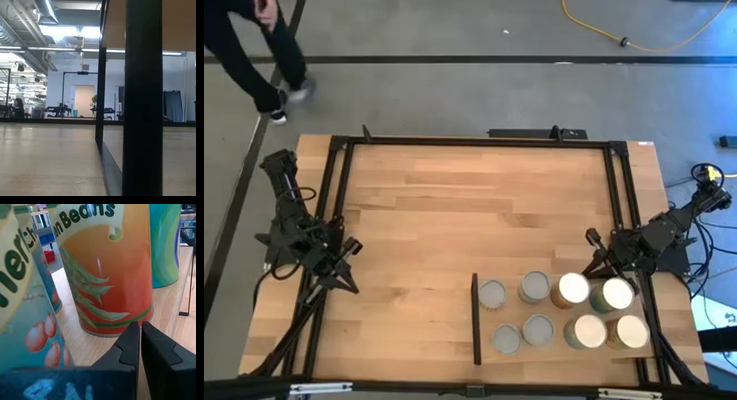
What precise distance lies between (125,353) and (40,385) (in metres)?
0.036

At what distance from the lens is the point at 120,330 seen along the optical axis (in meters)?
0.147

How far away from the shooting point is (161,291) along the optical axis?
0.611 ft

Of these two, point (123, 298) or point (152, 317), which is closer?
point (123, 298)

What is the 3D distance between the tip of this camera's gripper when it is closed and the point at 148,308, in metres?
0.050

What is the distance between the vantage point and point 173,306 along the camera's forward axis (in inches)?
6.38

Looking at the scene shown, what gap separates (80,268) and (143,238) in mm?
49

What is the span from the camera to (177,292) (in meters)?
0.181

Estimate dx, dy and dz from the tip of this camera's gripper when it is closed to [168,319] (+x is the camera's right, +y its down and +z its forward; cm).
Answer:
(3.5, -0.3, 4.0)

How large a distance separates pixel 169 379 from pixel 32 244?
14.5 cm

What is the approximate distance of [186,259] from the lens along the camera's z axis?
24.4 cm

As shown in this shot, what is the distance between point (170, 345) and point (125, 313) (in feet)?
0.235

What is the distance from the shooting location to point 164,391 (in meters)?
0.067

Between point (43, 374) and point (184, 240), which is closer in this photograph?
point (43, 374)

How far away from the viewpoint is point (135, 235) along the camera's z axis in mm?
114

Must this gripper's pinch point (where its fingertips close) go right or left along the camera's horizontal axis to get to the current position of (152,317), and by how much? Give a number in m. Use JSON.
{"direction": "right", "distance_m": 0.022}

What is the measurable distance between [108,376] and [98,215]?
0.317ft

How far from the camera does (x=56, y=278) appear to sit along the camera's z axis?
28.1 cm

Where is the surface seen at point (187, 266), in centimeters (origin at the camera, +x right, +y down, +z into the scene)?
(12.3, -4.9, 22.8)

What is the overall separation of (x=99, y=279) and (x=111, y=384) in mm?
96

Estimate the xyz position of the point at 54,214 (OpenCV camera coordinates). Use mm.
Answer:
(-27, -56, 117)

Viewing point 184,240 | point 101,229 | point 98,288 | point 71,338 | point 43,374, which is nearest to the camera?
point 43,374

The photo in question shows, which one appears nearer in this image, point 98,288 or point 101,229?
point 101,229

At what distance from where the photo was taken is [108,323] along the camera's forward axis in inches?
5.68

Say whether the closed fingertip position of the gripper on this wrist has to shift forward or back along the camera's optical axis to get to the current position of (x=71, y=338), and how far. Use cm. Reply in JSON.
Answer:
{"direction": "forward", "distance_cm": 4.6}

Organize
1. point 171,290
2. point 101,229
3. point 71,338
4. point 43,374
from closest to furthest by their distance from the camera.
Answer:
point 43,374, point 101,229, point 71,338, point 171,290

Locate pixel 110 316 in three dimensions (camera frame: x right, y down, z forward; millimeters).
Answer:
(11, 11, 140)
